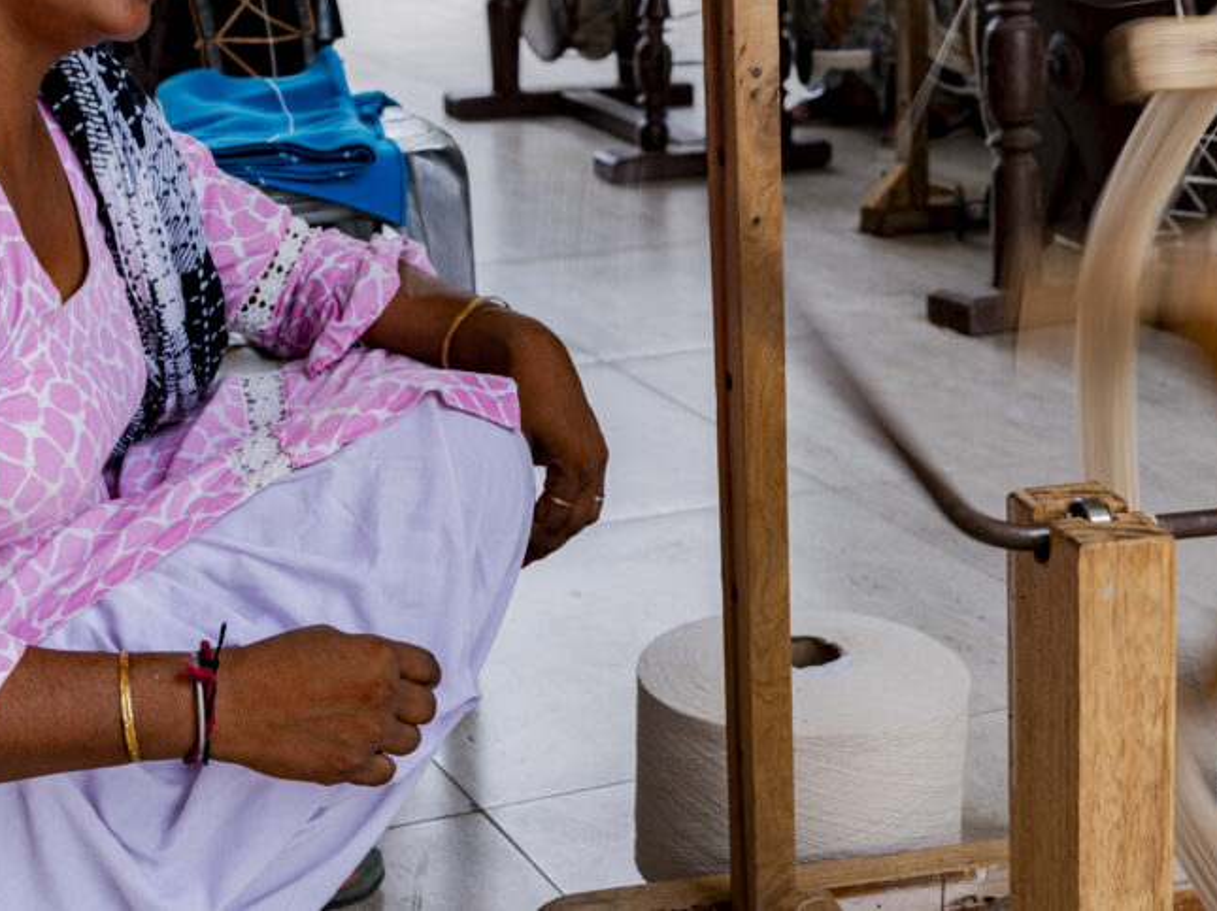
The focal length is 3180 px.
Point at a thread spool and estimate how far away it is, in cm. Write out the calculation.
Pixel: (836, 744)
Opposite edges: (638, 762), (963, 725)
Size in pixels = √((963 − 638)² + (762 − 725)²) = 327 px
Actual size ≈ 22.7 cm
Distance = focal length × actual size / size in pixels = 3180 × 22.7 / 327 = 220.8 cm
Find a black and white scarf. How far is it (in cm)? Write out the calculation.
Pixel: (146, 231)
Opposite edges: (91, 48), (197, 404)
Size in pixels = √((197 − 91)² + (404 − 48)²) = 371 px
Actual size ≈ 23.6 cm
Distance = focal length × actual size / size in pixels = 3180 × 23.6 / 371 = 202.3 cm
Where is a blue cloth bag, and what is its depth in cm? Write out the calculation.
Pixel: (295, 132)
Opposite edges: (161, 85), (404, 176)
Size in pixels = √((404 − 161)² + (176 − 85)²) = 259 px
Actual size ≈ 24.8 cm
Distance = focal length × actual size / size in pixels = 3180 × 24.8 / 259 = 304.5 cm
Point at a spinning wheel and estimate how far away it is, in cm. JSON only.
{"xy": [1080, 97], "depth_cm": 376.8}
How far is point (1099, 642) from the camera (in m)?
1.68
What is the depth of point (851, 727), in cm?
217.3
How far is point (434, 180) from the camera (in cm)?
321.8
